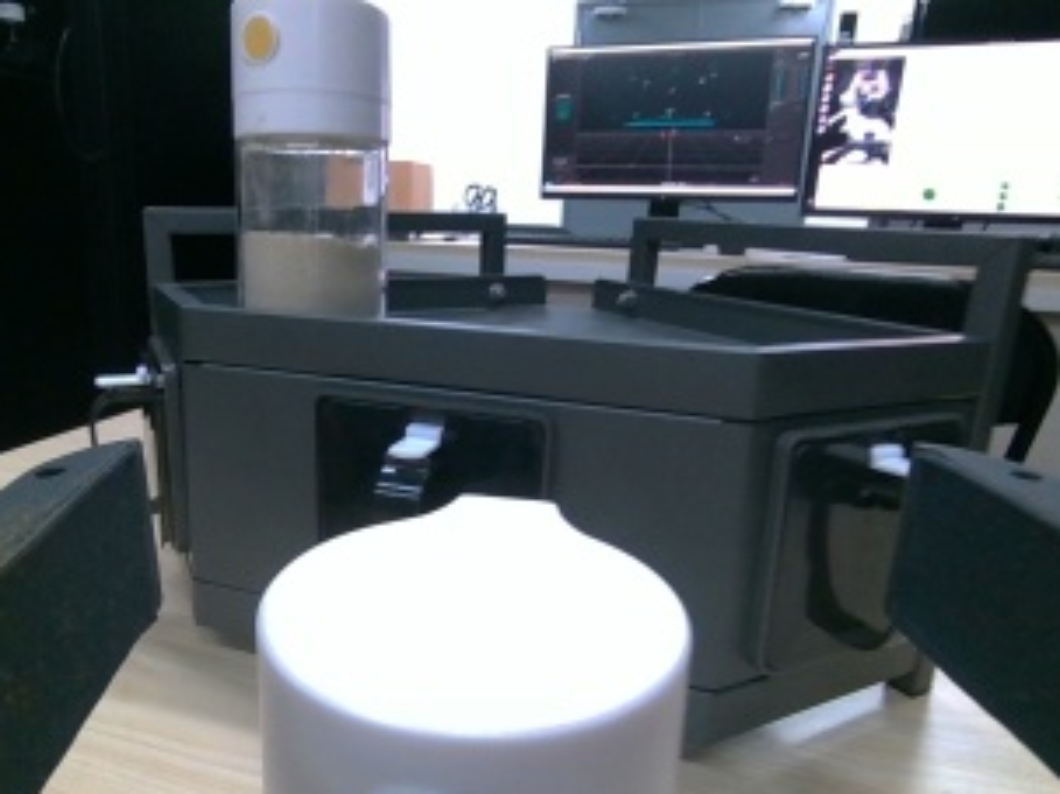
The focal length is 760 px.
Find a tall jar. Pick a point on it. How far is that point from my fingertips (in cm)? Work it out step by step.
Where the fingertips would meet: at (508, 478), depth ≈ 11.2 cm
Tall jar: at (309, 78), depth ≈ 27.3 cm
Ahead = object depth - fingertip depth = 27.3 - 11.2 = 16.1 cm
Right of the fingertips ≈ -5.9 cm
Down from the fingertips ≈ -13.2 cm
Straight-line distance = sqrt(ahead^2 + right^2 + down^2) = sqrt(16.1^2 + (-5.9)^2 + (-13.2)^2) = 21.6 cm
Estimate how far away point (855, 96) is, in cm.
160.4
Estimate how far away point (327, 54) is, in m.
0.275
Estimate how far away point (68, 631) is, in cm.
7.4
